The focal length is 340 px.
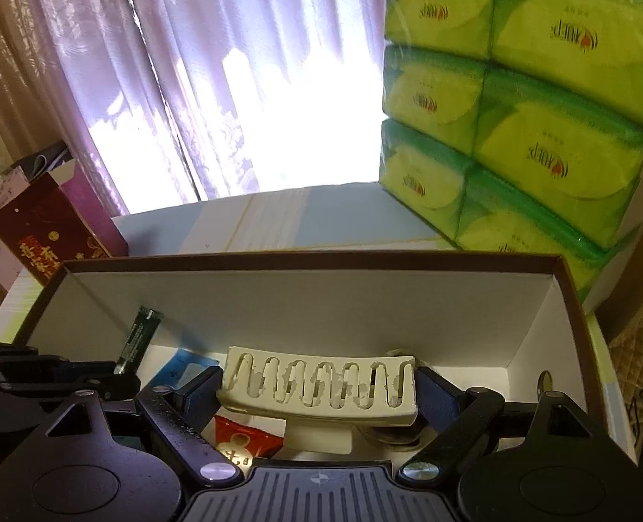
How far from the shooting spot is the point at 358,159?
50.11 inches

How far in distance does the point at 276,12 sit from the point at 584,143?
1.090 meters

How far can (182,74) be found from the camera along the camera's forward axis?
1.038 meters

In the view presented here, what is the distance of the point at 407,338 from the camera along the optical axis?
0.686ft

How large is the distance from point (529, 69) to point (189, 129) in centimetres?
123.9

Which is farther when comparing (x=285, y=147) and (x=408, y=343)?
(x=285, y=147)

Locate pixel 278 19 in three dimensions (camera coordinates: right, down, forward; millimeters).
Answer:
(-135, -791, 922)

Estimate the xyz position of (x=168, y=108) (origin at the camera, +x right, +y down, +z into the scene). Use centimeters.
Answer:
(-55.6, -57.0, 110.0)

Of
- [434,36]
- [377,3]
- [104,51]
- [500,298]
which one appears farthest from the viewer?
[104,51]

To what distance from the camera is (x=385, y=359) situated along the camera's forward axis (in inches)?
4.95

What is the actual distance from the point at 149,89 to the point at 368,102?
0.789 m

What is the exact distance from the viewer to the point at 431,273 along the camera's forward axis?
16.4 centimetres

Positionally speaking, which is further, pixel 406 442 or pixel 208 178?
pixel 208 178

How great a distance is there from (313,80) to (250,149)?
37.0 centimetres

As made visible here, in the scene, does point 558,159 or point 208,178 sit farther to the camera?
point 208,178

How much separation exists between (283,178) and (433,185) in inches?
43.75

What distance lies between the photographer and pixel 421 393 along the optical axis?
0.113m

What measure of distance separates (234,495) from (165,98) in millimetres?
1335

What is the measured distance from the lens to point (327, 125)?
1179 mm

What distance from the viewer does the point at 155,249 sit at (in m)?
0.400

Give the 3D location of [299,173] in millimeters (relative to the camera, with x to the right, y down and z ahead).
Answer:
(-85, -347, 1337)

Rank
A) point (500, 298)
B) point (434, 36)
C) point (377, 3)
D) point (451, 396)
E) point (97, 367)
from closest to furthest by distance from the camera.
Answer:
point (451, 396), point (500, 298), point (97, 367), point (434, 36), point (377, 3)

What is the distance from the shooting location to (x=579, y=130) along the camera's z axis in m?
0.156
